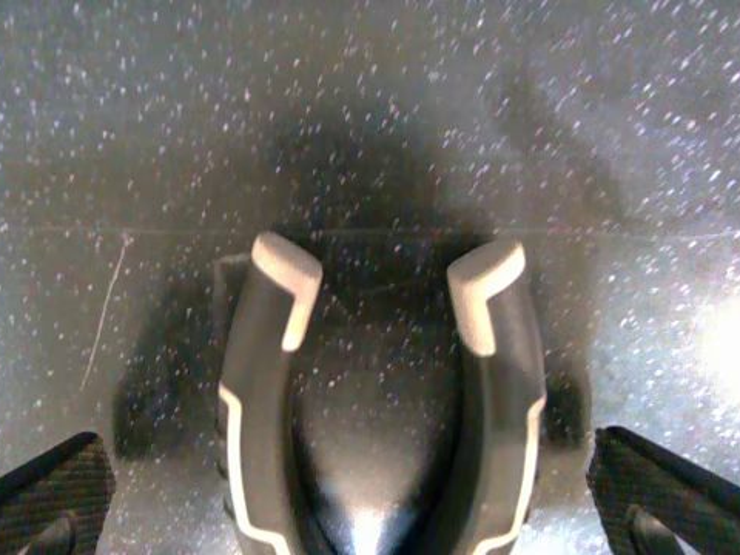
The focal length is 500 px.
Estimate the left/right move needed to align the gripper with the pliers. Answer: Approximately 0.9 in right.
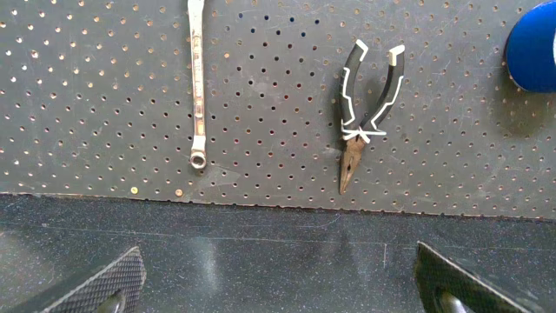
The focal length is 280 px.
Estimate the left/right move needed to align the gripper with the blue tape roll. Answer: Approximately 9.1 in right.
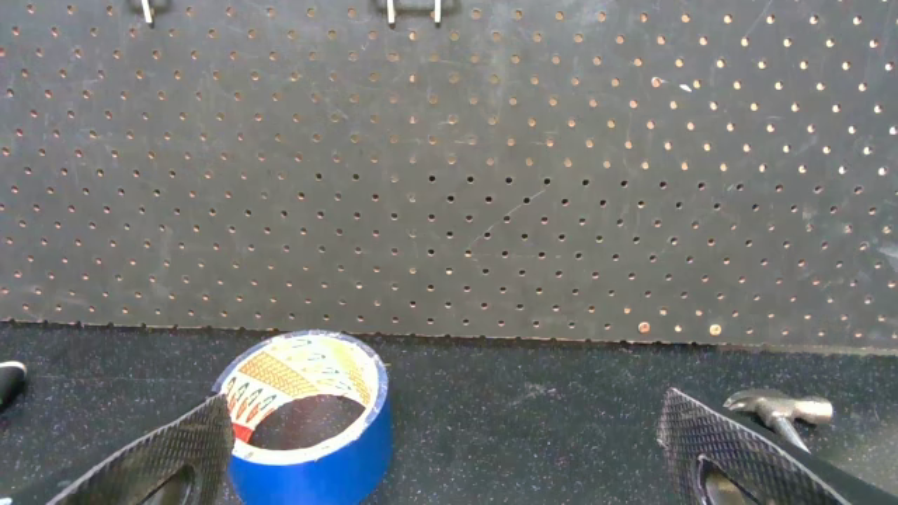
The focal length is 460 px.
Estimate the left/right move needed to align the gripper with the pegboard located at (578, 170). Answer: Approximately 3.2 in right.
